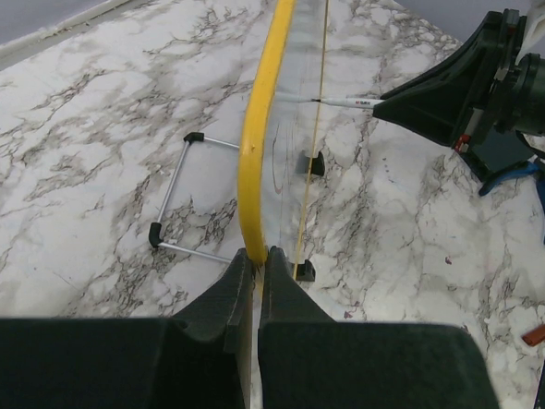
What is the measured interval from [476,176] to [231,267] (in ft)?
1.625

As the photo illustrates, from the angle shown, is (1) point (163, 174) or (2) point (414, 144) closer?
(1) point (163, 174)

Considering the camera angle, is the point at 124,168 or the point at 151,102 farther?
the point at 151,102

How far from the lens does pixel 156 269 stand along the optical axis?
1.167ft

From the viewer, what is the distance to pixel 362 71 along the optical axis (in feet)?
1.883

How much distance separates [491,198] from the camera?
493 mm

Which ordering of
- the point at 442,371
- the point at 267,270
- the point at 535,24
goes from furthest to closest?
the point at 535,24 > the point at 267,270 > the point at 442,371

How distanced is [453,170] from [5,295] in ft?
1.774

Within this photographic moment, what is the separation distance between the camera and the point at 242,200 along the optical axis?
10.1 cm

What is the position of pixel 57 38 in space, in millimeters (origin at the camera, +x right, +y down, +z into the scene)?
(-287, -222, 488)

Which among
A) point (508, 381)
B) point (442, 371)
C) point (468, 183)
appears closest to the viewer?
point (442, 371)

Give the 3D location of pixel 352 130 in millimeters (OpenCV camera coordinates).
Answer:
(111, -103, 503)

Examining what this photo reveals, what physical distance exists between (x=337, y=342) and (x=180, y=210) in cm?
37.3

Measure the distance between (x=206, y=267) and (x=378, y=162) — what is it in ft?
0.875

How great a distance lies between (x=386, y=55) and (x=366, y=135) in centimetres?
19.5

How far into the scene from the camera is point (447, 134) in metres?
0.332

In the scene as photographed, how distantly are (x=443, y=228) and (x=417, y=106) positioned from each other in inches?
7.44

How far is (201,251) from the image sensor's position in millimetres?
373

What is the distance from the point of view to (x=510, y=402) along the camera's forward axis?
35.7cm

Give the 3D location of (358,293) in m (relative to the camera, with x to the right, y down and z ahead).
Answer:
(0.093, 0.095, 0.385)

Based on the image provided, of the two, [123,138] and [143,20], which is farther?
[143,20]

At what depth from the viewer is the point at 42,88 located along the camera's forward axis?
1.433ft

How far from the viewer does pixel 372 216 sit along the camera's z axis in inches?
17.27
